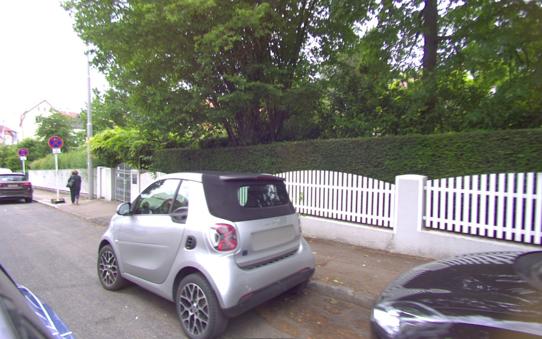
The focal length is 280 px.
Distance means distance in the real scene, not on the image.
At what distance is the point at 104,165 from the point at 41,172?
14.2 meters

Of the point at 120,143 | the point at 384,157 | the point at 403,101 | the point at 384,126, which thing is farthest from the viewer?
the point at 120,143

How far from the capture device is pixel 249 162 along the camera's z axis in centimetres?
776

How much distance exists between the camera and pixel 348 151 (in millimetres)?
5863

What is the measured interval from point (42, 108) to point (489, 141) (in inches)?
3807

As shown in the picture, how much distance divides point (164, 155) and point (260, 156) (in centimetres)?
508

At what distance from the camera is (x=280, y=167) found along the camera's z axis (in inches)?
276

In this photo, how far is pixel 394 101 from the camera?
304 inches

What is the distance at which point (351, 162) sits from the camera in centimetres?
585

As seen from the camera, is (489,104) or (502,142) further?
(489,104)

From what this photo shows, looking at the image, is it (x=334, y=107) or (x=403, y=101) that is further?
(x=334, y=107)

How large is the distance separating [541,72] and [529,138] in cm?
113

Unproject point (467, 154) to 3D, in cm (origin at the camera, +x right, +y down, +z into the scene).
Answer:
(330, -22, 462)

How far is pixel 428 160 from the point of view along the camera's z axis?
4.95 metres

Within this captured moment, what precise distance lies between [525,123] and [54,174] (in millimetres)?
26106

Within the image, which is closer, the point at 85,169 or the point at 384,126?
the point at 384,126

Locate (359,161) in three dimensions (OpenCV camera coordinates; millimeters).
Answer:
(1885, -136, 5738)

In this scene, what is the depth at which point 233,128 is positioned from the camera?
35.6 ft

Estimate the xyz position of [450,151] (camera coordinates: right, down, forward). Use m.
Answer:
(3.10, -0.27, 4.75)

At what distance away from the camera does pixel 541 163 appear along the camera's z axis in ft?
13.2

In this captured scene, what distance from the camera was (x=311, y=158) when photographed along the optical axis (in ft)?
21.1

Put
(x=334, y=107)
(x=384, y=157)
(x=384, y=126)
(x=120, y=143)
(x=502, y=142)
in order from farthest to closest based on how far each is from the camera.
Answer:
(x=120, y=143)
(x=334, y=107)
(x=384, y=126)
(x=384, y=157)
(x=502, y=142)

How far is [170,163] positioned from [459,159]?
896cm
